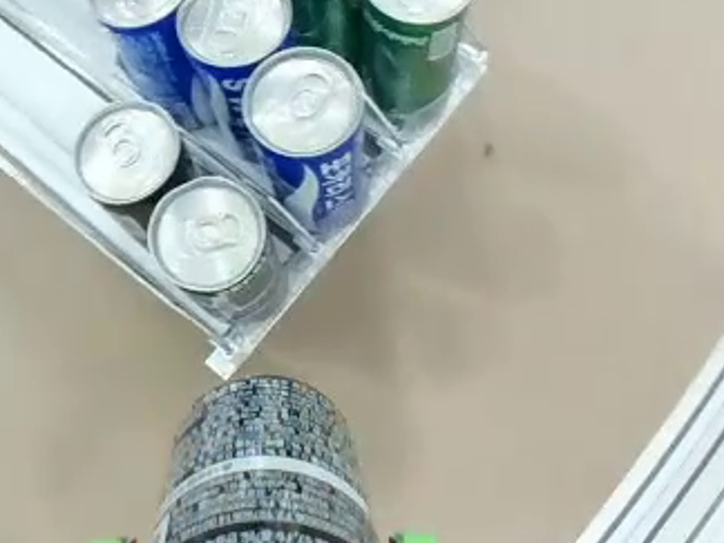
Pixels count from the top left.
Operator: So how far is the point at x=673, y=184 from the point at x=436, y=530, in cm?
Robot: 25.9cm.
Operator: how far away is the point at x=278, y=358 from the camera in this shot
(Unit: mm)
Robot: 464mm.
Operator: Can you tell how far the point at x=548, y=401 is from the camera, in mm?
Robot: 459mm.
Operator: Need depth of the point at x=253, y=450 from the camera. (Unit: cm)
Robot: 15.3cm.
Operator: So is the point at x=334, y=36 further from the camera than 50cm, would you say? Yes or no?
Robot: No.
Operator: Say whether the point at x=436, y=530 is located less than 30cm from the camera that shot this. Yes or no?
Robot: No.
